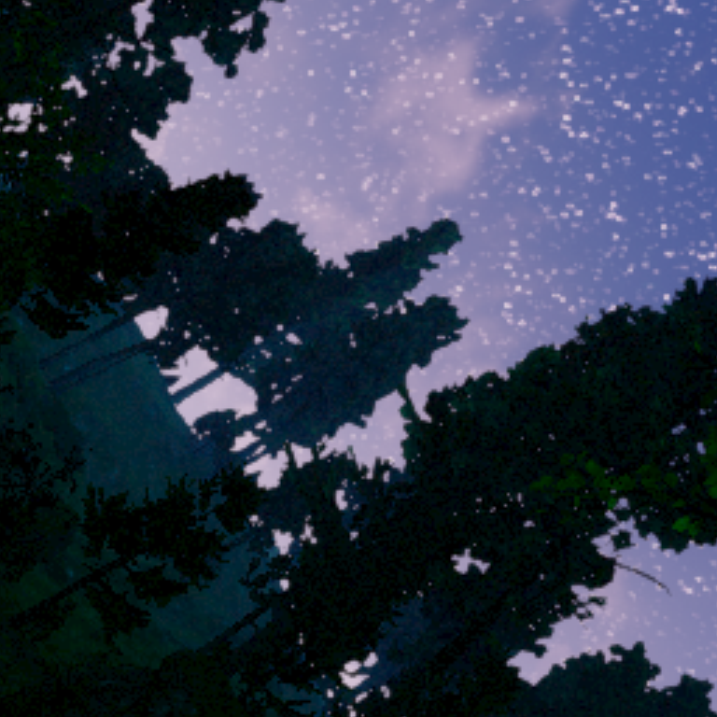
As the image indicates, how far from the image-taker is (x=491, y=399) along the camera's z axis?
72713mm

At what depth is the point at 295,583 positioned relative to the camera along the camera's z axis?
2868 inches

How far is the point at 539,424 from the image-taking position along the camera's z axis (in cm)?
7189

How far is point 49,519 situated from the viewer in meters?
68.6

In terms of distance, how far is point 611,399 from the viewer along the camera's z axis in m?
65.8
